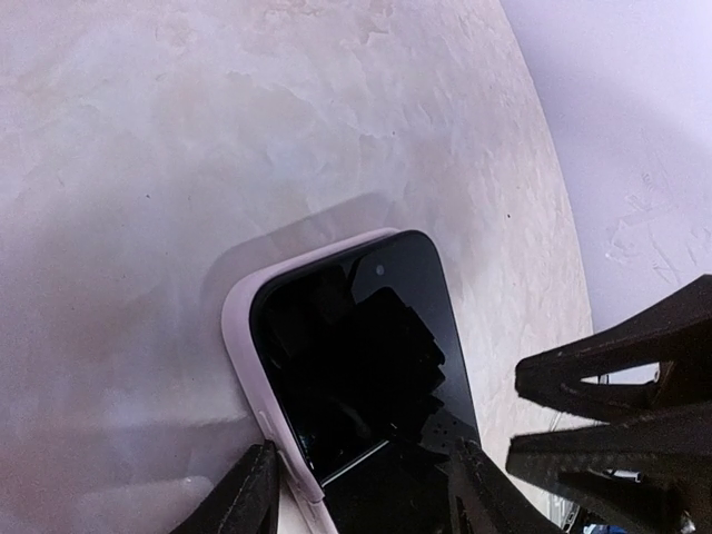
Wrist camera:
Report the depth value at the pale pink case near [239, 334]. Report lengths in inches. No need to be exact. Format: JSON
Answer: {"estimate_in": 4}
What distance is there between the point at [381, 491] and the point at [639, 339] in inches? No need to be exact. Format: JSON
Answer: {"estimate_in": 4}
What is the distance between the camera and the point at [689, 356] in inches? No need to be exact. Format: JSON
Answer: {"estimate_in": 3}
